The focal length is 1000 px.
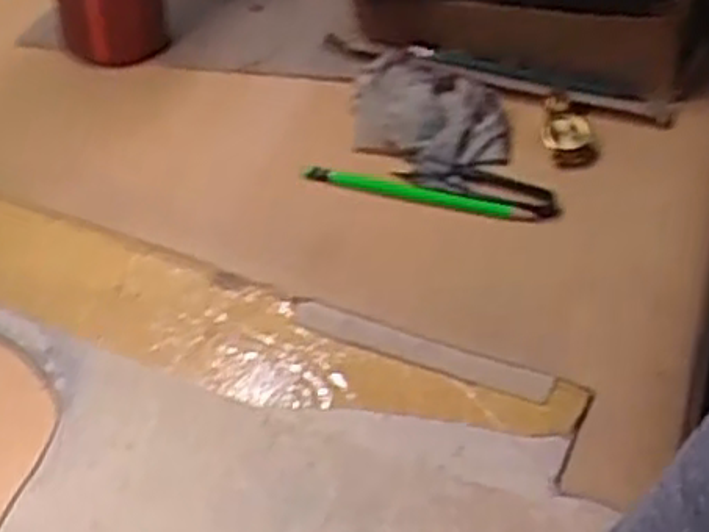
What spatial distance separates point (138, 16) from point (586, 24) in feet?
1.08

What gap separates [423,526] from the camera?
426 millimetres

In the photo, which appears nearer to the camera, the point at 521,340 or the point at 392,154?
the point at 521,340

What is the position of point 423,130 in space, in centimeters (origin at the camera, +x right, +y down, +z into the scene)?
(4.2, -8.3, 61.3)

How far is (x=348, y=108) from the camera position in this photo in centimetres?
66.5

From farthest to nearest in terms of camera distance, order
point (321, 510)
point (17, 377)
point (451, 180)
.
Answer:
point (451, 180)
point (17, 377)
point (321, 510)

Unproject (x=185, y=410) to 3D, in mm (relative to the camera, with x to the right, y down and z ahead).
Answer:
(-80, 69, 476)

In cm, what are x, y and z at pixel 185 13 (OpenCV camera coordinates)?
(-12.8, -19.2, 76.0)

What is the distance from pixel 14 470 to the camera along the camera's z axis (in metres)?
0.45

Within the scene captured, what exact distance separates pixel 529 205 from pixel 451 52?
145mm

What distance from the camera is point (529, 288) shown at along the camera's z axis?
0.54 meters

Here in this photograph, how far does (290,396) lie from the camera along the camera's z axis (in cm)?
47.8

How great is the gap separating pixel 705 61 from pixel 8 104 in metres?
0.48

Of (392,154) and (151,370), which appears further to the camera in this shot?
(392,154)

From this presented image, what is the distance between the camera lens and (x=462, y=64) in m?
0.66

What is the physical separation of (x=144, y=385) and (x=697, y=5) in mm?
416

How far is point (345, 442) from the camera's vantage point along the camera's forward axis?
1.502 ft

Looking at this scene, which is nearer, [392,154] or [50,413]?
[50,413]

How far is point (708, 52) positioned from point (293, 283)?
0.32 m

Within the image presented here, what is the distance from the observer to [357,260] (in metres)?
0.53

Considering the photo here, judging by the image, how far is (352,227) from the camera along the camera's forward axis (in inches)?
22.01

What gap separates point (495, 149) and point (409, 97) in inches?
2.80

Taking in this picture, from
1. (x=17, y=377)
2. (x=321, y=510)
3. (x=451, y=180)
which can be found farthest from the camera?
(x=451, y=180)
